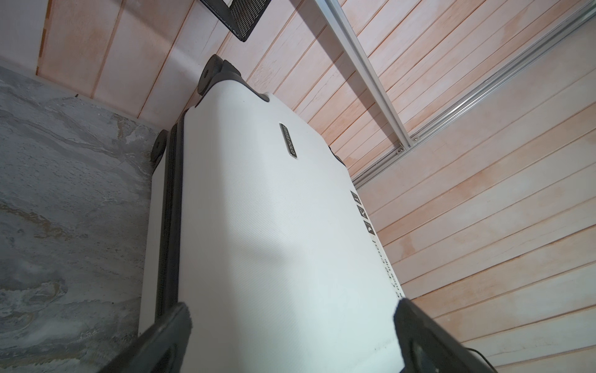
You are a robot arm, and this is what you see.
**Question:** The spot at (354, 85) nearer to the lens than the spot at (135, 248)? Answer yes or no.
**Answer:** no

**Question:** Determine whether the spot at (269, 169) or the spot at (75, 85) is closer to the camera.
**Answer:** the spot at (269, 169)

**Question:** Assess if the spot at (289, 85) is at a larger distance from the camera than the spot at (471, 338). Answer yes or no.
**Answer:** no

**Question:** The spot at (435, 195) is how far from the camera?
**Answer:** roughly 744mm

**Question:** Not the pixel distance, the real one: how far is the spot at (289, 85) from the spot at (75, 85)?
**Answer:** roughly 398mm

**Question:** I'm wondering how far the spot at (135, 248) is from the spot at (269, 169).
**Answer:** roughly 226mm

